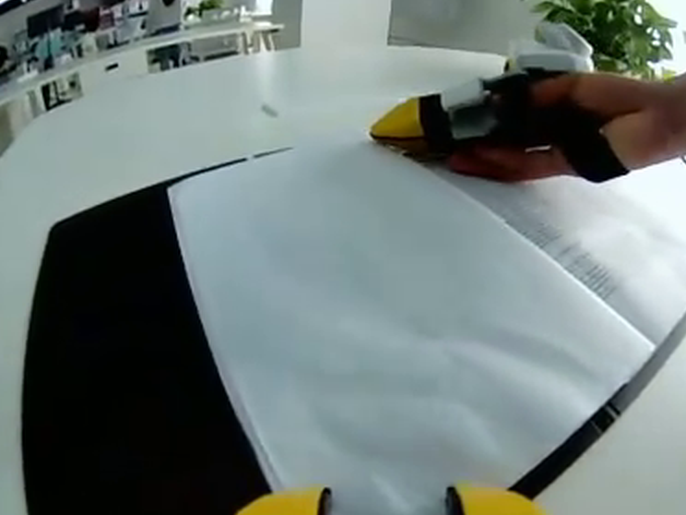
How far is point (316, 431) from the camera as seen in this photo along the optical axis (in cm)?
13.3

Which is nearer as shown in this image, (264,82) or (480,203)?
(480,203)

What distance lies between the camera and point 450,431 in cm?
13.1

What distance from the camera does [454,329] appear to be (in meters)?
0.17

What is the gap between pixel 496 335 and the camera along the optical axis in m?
0.17

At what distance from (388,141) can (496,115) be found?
0.09 m

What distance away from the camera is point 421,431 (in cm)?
13.1

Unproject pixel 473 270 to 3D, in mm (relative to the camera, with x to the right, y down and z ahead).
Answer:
(69, 6, 199)

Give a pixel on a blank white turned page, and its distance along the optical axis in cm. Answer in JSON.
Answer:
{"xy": [384, 329], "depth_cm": 17.1}

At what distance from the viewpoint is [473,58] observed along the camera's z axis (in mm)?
1019

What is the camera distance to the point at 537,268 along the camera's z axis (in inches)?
7.85

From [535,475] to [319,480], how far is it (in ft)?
0.27

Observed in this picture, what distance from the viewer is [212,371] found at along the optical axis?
0.16 metres

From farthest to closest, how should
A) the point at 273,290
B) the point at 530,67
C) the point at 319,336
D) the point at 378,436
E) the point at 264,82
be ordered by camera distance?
1. the point at 264,82
2. the point at 530,67
3. the point at 273,290
4. the point at 319,336
5. the point at 378,436

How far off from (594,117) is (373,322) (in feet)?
0.67

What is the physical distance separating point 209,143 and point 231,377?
286 mm

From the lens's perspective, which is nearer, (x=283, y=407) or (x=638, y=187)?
(x=283, y=407)

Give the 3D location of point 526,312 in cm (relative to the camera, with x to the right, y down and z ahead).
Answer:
(9.0, 2.6, 17.5)
